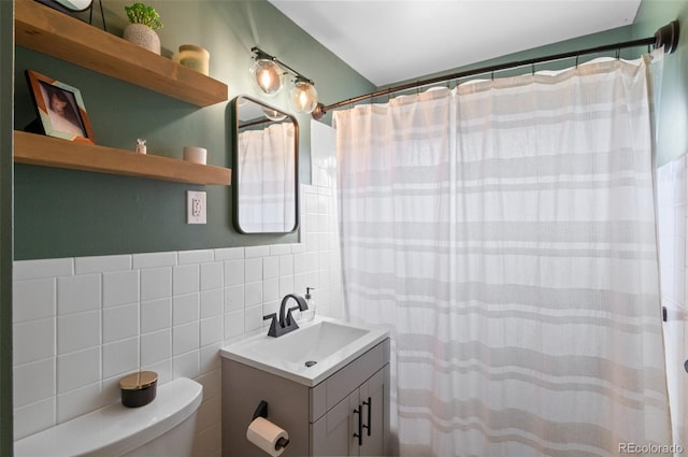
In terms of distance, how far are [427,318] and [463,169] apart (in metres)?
0.84

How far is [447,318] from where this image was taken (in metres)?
1.73

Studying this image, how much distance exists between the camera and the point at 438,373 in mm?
1748

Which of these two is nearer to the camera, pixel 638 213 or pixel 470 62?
pixel 638 213

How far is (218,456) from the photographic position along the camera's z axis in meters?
1.37

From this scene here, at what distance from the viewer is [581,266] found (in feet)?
4.73

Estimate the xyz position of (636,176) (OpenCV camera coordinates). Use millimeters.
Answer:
(1220, -215, 1336)

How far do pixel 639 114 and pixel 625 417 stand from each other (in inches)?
50.2

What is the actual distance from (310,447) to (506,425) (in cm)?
106

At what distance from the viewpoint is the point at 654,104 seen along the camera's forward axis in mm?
1345

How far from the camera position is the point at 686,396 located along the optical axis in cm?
117

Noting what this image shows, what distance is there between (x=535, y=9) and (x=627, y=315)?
163 cm

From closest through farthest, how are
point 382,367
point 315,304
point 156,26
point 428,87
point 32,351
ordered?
point 32,351 → point 156,26 → point 382,367 → point 315,304 → point 428,87

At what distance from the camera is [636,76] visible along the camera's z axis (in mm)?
1338

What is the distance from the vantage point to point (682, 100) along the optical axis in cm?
118

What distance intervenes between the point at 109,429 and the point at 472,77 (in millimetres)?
2741

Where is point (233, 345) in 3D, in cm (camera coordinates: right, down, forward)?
(-49, 52, 142)

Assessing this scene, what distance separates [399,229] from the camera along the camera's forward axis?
184 cm

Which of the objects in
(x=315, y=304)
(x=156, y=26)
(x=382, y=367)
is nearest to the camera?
(x=156, y=26)

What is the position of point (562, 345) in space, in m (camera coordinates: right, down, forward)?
(1.01, 0.54, 1.49)

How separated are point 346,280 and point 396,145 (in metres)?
0.87

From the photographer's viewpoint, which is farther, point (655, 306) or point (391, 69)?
point (391, 69)

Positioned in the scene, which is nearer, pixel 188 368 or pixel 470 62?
pixel 188 368
